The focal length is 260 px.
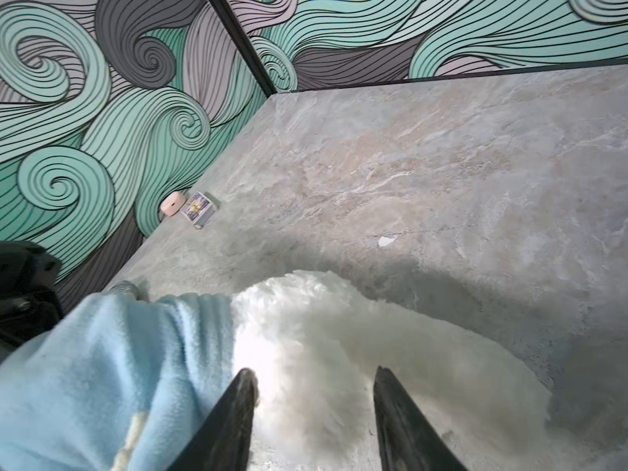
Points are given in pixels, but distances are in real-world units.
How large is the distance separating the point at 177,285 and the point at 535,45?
2.237 ft

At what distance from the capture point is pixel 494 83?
0.40 metres

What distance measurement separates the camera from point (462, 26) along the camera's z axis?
1.392 ft

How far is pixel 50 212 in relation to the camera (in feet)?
1.82

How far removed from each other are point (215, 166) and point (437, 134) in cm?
53.6

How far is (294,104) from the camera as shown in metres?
0.68

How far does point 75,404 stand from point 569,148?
0.46 m

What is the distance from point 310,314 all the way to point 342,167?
337 mm

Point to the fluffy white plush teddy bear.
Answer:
(331, 334)

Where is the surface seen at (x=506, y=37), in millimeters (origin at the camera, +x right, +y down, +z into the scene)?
(293, -284, 402)

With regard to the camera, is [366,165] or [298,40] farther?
[298,40]

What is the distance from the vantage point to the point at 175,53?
2.087 feet

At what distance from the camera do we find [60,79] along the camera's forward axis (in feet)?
1.69

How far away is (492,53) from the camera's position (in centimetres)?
42.5

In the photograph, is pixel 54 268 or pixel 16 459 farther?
pixel 54 268

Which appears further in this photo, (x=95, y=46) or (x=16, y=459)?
(x=95, y=46)

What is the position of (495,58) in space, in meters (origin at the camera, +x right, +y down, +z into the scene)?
(0.293, -0.269, 0.427)

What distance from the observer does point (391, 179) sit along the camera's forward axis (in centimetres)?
38.8
